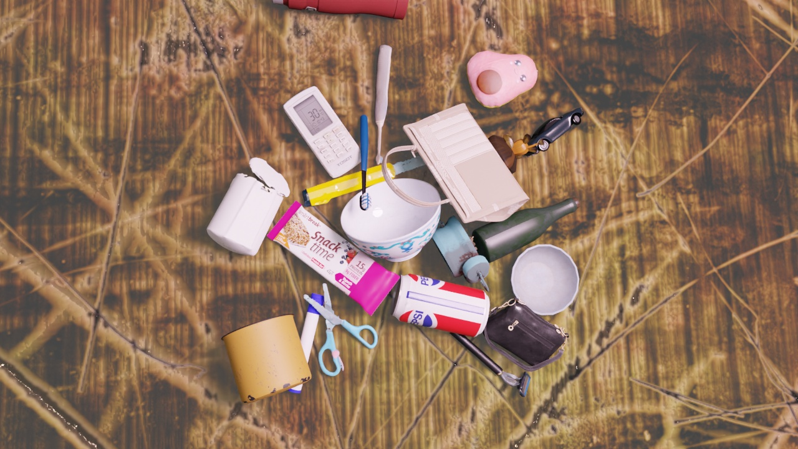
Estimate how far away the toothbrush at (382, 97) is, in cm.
87.9
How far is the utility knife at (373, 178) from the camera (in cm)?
86.7
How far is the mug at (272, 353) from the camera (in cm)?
78.0
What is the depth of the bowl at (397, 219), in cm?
82.5
